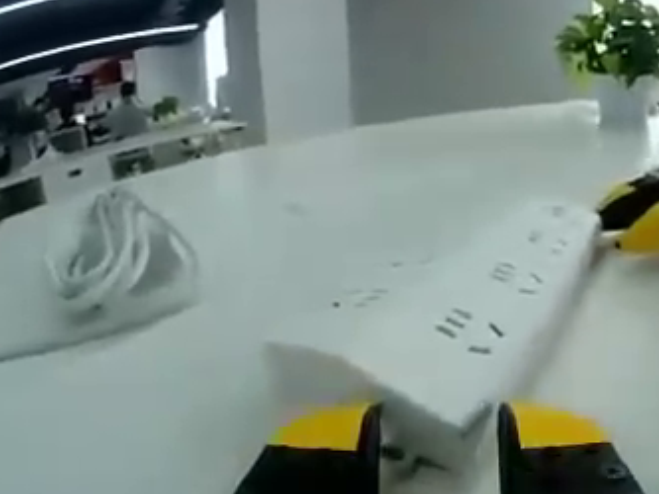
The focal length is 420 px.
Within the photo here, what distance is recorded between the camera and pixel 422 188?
436mm

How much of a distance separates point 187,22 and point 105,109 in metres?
1.72

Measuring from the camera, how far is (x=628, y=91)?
2.427ft

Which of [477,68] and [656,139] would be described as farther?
[477,68]

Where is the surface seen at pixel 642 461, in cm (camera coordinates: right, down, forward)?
(9.3, 7.3, 9.3)

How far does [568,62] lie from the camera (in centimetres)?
90.4

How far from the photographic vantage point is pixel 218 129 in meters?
2.48

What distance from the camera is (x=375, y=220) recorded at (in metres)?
0.36

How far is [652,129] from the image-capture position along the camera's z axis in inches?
27.91

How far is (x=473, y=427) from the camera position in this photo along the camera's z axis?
11.0cm

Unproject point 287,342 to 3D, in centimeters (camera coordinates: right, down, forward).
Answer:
(-1.5, 3.2, 14.1)

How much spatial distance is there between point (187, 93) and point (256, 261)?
5559 millimetres

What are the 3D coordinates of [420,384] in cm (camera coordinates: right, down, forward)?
(2.6, 4.1, 11.9)

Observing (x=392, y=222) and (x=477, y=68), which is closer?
(x=392, y=222)

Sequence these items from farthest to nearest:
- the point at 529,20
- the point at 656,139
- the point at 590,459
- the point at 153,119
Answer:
the point at 153,119
the point at 529,20
the point at 656,139
the point at 590,459

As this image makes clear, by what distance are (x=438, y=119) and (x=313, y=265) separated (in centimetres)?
98.5

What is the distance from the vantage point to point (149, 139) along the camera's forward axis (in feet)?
8.01

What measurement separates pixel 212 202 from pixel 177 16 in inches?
214.66

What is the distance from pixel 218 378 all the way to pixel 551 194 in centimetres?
33.7

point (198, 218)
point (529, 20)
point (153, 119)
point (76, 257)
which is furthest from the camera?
point (153, 119)

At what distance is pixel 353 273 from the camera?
0.871 ft

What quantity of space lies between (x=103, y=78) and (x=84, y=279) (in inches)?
219.15

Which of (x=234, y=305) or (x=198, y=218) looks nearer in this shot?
(x=234, y=305)
